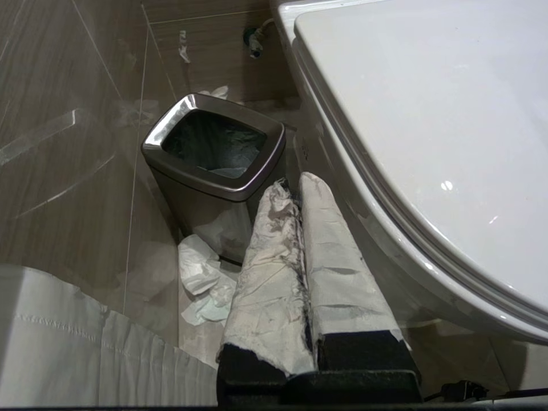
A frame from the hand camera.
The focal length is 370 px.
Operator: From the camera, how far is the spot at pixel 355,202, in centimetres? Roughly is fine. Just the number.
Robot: 46
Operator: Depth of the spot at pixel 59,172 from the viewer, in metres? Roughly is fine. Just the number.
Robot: 0.42
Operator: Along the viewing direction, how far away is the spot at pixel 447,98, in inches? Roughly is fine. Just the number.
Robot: 18
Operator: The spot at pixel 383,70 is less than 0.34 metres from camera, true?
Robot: No
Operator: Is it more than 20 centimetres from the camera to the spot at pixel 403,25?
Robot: Yes
